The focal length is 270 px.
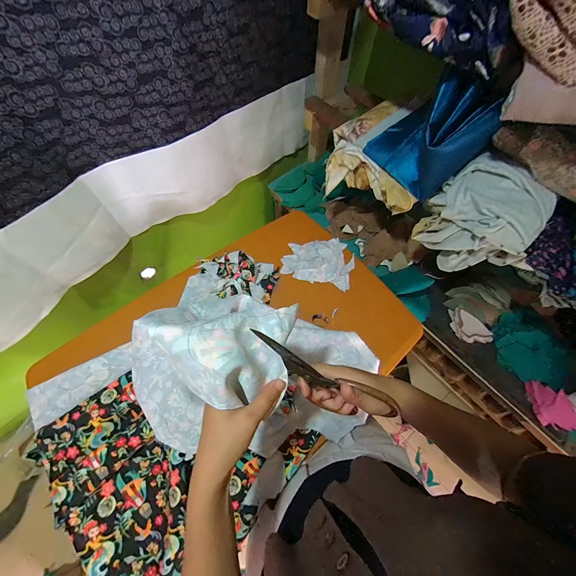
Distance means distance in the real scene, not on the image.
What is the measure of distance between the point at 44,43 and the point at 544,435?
1228 millimetres

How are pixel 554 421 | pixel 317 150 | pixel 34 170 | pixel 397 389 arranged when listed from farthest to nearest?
pixel 317 150, pixel 554 421, pixel 34 170, pixel 397 389

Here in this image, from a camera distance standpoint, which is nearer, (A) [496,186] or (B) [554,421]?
(A) [496,186]

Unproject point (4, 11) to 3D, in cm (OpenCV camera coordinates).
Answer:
(-40.2, -39.1, 37.8)

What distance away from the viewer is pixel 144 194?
711 mm

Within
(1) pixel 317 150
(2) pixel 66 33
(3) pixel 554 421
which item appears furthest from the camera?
(1) pixel 317 150

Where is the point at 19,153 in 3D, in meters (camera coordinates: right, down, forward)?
(-0.486, -0.242, 0.483)

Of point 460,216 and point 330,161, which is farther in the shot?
point 330,161

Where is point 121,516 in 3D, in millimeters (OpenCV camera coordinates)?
(-273, 375, 438)

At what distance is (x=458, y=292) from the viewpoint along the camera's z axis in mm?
709

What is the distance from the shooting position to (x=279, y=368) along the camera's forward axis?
0.300 m

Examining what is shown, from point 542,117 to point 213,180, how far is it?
719 mm

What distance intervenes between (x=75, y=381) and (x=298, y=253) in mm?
549

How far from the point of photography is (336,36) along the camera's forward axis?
25.93 inches

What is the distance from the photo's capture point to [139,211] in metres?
0.742

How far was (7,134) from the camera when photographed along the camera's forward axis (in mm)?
457

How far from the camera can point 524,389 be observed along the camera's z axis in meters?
0.633

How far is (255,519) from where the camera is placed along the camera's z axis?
0.447 m

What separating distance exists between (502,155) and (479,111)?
10.0cm

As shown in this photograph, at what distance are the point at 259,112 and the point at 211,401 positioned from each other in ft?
2.588

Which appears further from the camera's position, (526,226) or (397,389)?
(526,226)

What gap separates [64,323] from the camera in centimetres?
87.8

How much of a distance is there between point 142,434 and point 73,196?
0.537 meters
